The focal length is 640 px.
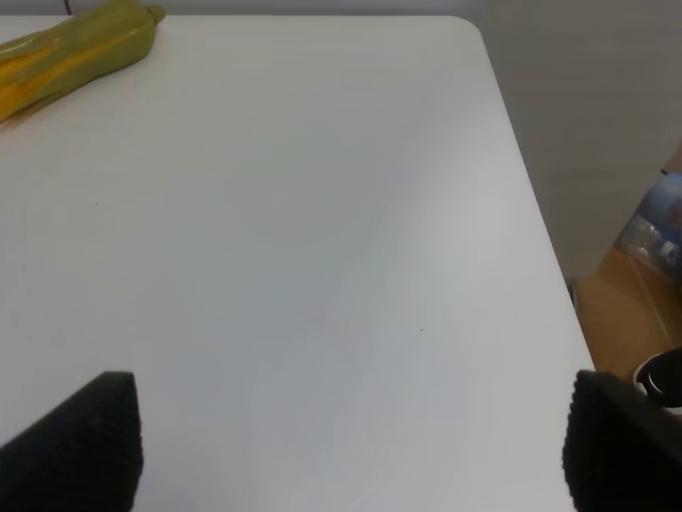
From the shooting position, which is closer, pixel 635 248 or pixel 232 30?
pixel 232 30

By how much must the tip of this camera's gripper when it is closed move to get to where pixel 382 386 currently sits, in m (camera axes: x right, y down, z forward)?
(0.020, 0.040, 0.241)

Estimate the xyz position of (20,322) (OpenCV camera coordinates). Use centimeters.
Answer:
(-19.0, 3.7, 38.7)

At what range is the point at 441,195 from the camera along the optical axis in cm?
45.7

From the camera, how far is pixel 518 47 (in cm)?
80.6

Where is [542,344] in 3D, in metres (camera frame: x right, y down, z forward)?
(0.120, 0.049, 0.379)

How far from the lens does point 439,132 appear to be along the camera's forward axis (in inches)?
19.73

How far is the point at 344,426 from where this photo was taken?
1.134ft

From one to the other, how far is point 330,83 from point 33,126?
237 millimetres

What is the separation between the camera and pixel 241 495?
32.3cm

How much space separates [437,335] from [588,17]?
0.58 metres

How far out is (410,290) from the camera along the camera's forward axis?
40.3cm

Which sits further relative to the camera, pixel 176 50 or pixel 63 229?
pixel 176 50

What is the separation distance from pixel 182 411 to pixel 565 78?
714mm

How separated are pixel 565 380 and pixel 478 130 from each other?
21.9 centimetres

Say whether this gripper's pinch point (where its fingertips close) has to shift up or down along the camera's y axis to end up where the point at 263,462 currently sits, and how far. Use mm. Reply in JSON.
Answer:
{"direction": "down", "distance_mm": 74}

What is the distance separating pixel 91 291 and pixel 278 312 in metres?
0.12

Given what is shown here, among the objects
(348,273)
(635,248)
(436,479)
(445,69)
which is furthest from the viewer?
(635,248)

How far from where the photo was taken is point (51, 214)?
0.44 m

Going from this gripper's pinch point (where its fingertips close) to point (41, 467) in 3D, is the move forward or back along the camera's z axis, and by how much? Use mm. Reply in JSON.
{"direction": "back", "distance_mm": 36}

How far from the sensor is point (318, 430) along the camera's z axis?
0.34m

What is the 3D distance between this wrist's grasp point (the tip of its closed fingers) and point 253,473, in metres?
0.23

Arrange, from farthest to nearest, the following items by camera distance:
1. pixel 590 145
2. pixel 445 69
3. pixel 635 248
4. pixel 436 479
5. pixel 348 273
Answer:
pixel 635 248 > pixel 590 145 > pixel 445 69 > pixel 348 273 > pixel 436 479

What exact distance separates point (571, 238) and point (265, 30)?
2.640ft

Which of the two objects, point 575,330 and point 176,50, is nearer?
point 575,330

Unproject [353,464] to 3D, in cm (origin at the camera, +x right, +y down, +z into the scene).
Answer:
(0.8, 10.5, 33.2)

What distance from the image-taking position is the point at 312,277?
41.0 cm
